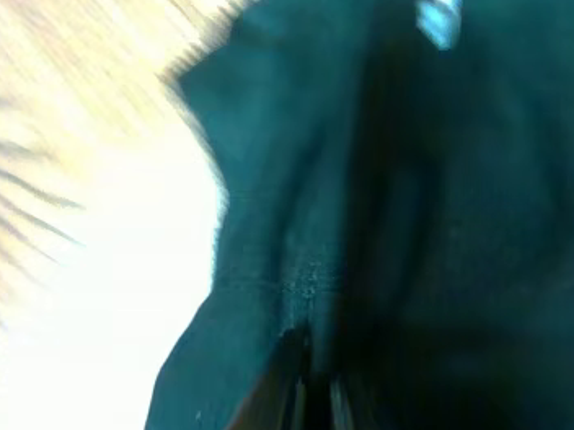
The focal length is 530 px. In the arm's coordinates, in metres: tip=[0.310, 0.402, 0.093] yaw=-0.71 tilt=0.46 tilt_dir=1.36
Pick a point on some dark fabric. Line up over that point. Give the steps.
Dark fabric: at (537, 209)
Where the gripper would land: (377, 265)
Offset right in the image ≈ 0.051 m
Offset up in the image ≈ 0.019 m
Image right, in the arm's axes = (cos(yaw), sin(yaw)) = (cos(-0.71), sin(-0.71)) = (0.758, -0.652)
Image up, in the arm's axes = (-sin(yaw), cos(yaw)) = (0.652, 0.758)
Move = offset right × image right + offset up × image up = 0.051 × (0.758, -0.652) + 0.019 × (0.652, 0.758) = (0.051, -0.019) m
Goal = tip + move = (0.310, 0.402) + (0.051, -0.019) = (0.361, 0.383) m
Distance to move = √(0.051² + (-0.019)²) = 0.054 m
Lined up before moving (within 0.02 m)? 0.054 ≥ 0.02, so no
